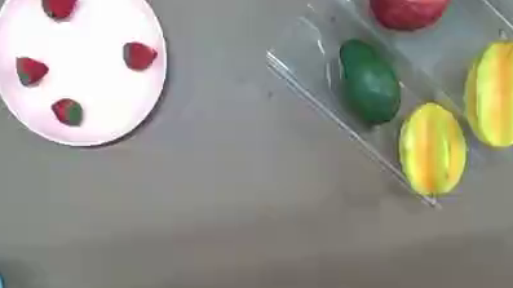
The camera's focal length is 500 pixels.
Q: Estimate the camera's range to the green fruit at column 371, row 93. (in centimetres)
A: 53.3 centimetres
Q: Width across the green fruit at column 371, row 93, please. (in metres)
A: 0.057 metres
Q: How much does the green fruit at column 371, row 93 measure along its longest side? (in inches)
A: 3.4 inches
